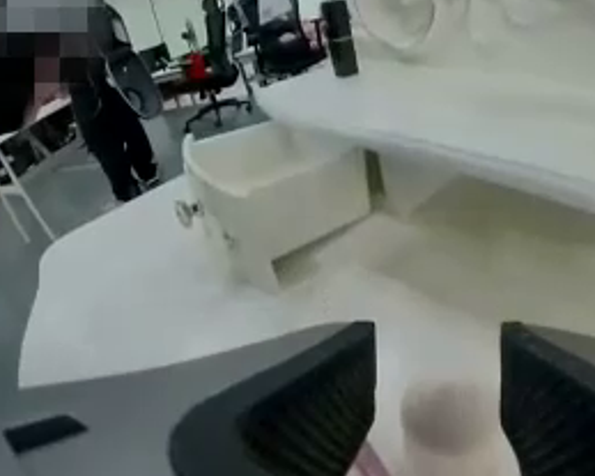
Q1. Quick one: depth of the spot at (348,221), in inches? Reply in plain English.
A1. Looking through the camera, the spot at (348,221) is about 10.9 in away.

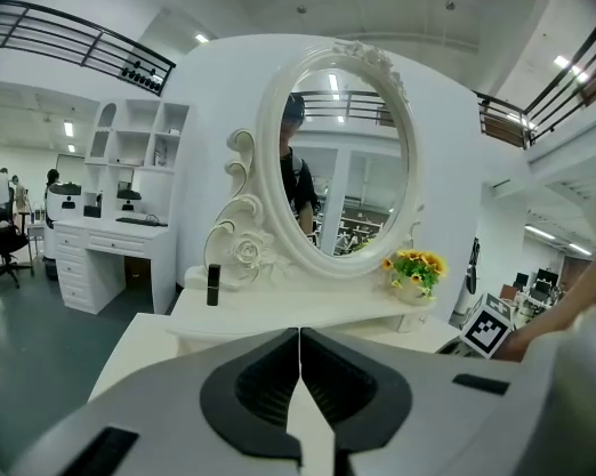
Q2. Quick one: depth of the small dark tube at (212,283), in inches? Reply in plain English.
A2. Looking through the camera, the small dark tube at (212,283) is about 10.7 in away.

